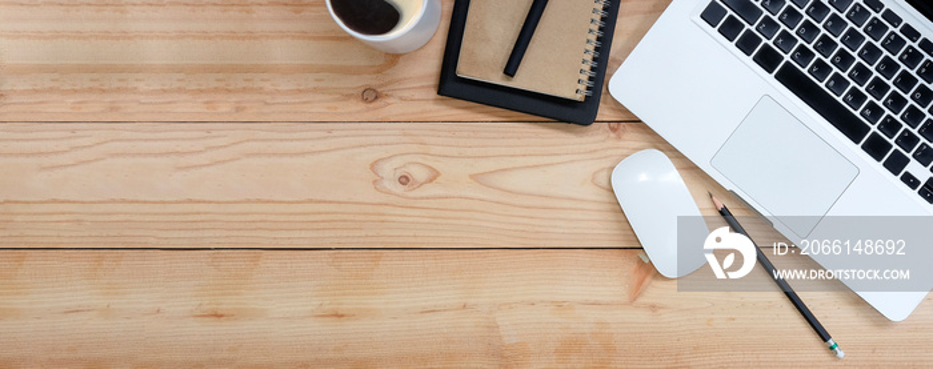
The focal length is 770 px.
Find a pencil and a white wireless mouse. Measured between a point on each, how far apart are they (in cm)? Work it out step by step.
Pencil: at (780, 280), depth ≈ 68.2 cm
White wireless mouse: at (661, 212), depth ≈ 67.1 cm
Difference in the image plane ≈ 12.3 cm
Depth difference = 68.2 - 67.1 = 1.1 cm
Total distance = sqrt(difference in the image plane^2 + depth difference^2) = sqrt(12.3^2 + 1.1^2) = 12.3 cm
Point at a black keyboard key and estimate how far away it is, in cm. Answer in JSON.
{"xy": [823, 103], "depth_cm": 65.0}
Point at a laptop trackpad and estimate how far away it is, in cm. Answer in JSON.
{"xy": [784, 167], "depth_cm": 66.6}
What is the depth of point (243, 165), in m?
0.696
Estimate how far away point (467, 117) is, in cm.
69.3
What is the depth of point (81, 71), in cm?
69.6
